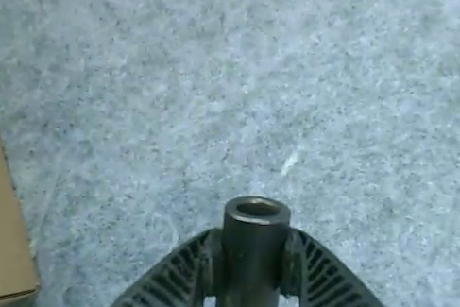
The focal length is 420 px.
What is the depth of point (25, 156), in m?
0.19
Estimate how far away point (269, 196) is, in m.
0.17
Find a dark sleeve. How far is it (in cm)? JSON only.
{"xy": [247, 297], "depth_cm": 11.7}
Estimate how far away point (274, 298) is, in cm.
12.1
